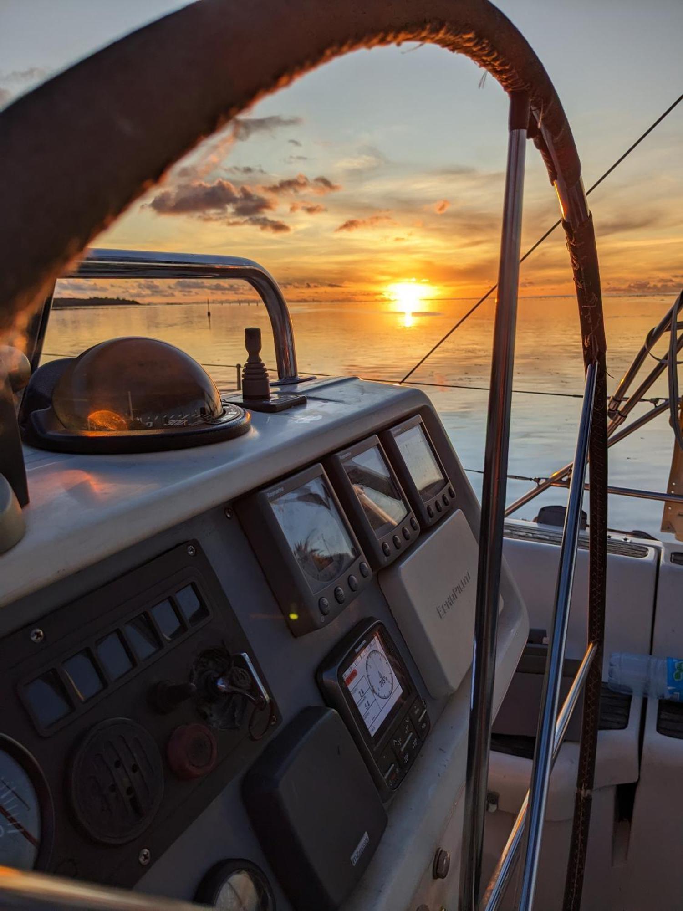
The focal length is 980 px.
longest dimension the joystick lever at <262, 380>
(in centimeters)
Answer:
9.0 cm.
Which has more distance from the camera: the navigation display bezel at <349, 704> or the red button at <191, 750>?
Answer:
The navigation display bezel.
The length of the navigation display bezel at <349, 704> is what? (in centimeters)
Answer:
14.1 cm.
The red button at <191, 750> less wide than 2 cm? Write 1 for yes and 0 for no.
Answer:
0
